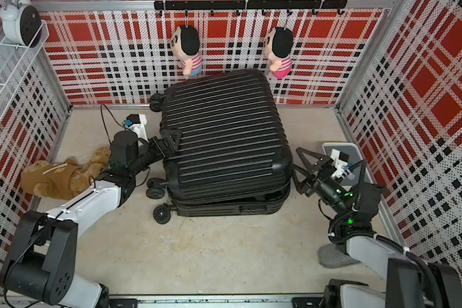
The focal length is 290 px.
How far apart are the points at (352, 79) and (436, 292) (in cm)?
86.1
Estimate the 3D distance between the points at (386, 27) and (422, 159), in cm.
44.2
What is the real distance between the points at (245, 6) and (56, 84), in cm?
77.7
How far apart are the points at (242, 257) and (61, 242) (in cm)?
56.8
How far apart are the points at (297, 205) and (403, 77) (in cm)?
52.6
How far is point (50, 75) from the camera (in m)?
1.111
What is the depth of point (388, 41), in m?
0.989
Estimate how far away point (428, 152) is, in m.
0.827
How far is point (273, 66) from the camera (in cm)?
100.4
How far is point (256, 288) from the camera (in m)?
0.801
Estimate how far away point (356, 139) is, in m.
1.180
